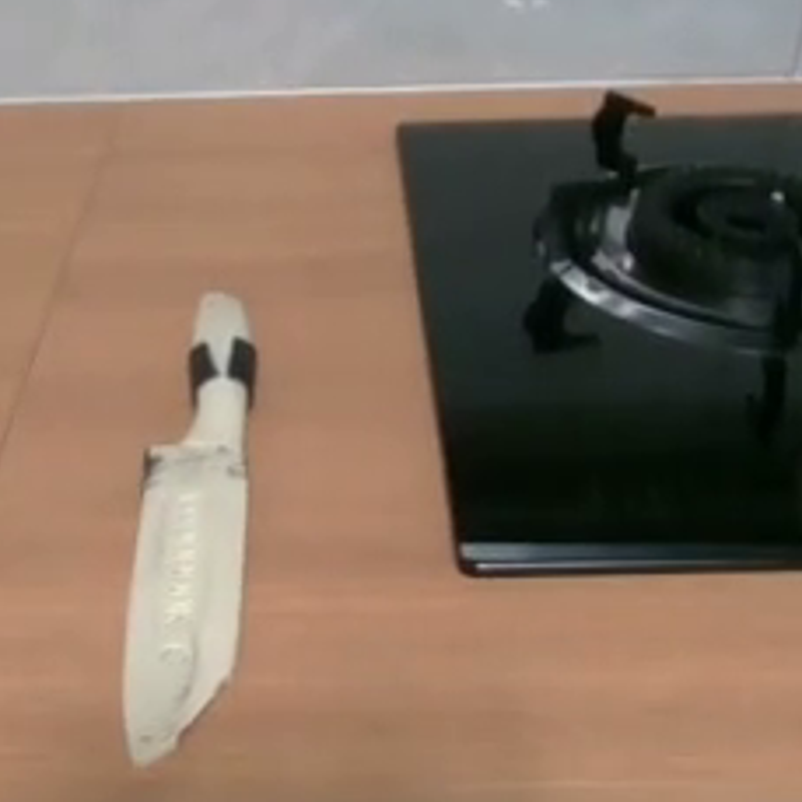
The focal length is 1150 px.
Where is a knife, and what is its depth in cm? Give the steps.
Position in the image: (183, 611)
Endpoints: (142, 527), (243, 535)
Size in the image = √((243 − 142)² + (535 − 527)²) = 101 px
Real size ≈ 3.8 cm
Depth = focal length × real size / size in the image = 1150 × 3.8 / 101 = 43.3 cm
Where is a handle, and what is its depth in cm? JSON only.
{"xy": [222, 358], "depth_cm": 50.3}
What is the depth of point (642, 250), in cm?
59.0
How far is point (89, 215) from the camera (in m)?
0.64
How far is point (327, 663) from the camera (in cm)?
39.7
